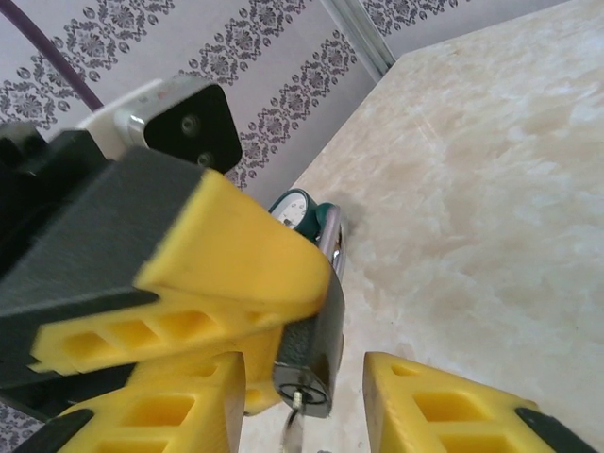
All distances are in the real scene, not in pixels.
Going straight from pixel (448, 132) to pixel (77, 410) covers 42.9 centimeters.
The vector from pixel (261, 352) to pixel (484, 153) has a length of 32.9 centimeters.
Pixel (325, 364) lies at a distance from pixel (321, 125) of about 65.9 centimeters.
